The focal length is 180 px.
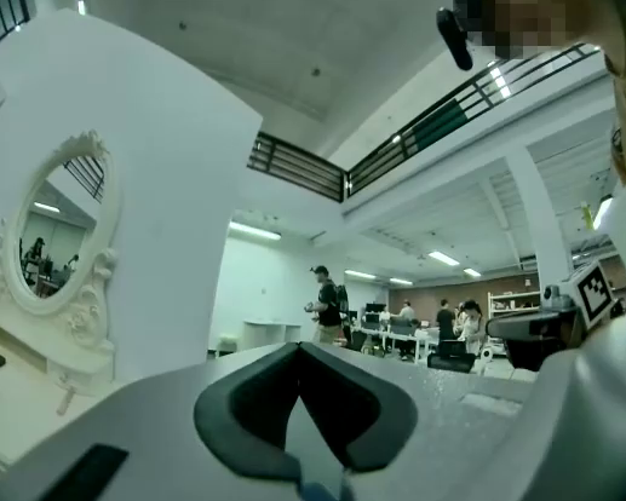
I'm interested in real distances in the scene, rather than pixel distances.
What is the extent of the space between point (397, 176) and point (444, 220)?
1.458 m

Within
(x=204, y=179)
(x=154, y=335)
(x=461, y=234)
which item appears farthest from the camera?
(x=461, y=234)

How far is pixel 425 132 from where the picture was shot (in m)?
2.136

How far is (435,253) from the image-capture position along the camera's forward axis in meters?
3.252

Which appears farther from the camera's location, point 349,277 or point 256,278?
point 349,277

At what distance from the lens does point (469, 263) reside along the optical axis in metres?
4.531

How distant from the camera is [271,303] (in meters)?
3.480

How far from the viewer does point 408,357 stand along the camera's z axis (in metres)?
4.967

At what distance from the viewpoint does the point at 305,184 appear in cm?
302.4

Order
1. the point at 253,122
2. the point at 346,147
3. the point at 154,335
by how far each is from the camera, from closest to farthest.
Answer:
the point at 154,335
the point at 253,122
the point at 346,147

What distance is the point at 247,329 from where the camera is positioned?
108.60 inches

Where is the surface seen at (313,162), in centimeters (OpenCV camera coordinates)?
(1.4, -163.6, 321.7)

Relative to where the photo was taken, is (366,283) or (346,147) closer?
(346,147)

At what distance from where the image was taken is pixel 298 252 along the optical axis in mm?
4057

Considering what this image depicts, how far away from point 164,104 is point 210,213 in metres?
0.652

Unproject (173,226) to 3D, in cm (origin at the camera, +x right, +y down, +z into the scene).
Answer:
(-52.3, -9.0, 58.0)

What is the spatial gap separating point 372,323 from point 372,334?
0.374 meters

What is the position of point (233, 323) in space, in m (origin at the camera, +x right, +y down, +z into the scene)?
(-1.431, 1.336, 3.004)

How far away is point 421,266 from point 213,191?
6.227 m

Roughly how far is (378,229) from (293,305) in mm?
2298

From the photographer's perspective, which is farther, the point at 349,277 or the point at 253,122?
the point at 349,277

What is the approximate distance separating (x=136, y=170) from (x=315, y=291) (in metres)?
3.841

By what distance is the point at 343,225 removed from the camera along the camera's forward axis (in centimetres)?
307.3
